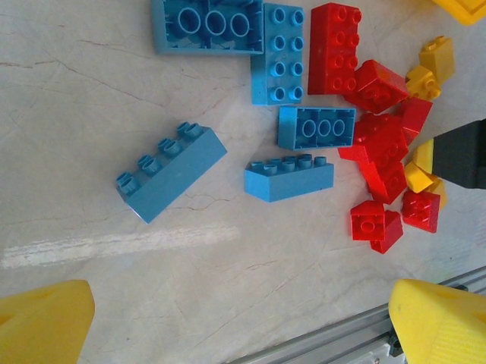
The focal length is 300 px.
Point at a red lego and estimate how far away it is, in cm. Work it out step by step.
Location: (335, 38)
Edges: (310, 48), (356, 50)
Span in the image = sqrt((356 - 310)^2 + (50 - 48)^2) = 46 px
Physical span ≈ 3.5 cm
Depth = focal length * physical span / span in the image = 300 * 3.5 / 46 = 22.8 cm
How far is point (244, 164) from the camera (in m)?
0.227
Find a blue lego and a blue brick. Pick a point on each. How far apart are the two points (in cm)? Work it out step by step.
Blue lego: pixel (190, 26), depth ≈ 16.8 cm
Blue brick: pixel (164, 174), depth ≈ 16.4 cm
Gap across the image ≈ 8.5 cm
Depth gap = 16.8 - 16.4 = 0.4 cm
Total distance = sqrt(gap across the image^2 + depth gap^2) = sqrt(8.5^2 + 0.4^2) = 8.5 cm
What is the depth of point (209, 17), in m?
0.171
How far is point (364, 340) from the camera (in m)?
0.385
